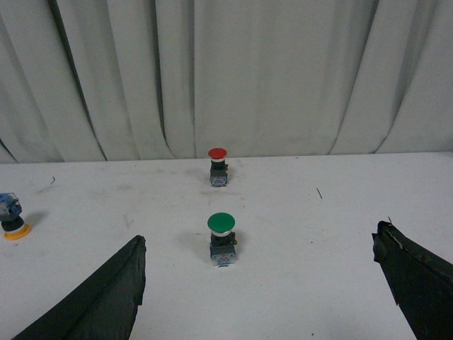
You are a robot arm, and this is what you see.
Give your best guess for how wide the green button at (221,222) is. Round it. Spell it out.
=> Four centimetres.
